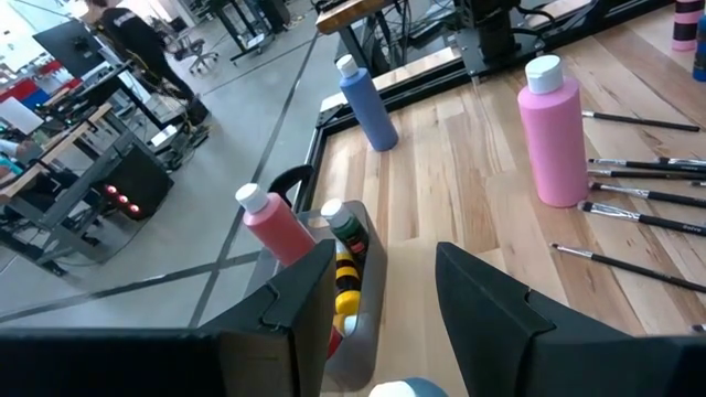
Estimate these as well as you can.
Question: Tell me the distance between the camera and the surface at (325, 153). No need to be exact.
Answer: roughly 713 mm

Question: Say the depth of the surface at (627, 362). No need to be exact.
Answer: roughly 40 mm

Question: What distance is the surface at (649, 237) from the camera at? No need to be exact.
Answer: roughly 325 mm

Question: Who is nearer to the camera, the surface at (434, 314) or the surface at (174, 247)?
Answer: the surface at (434, 314)

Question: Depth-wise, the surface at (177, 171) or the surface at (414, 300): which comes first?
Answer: the surface at (414, 300)

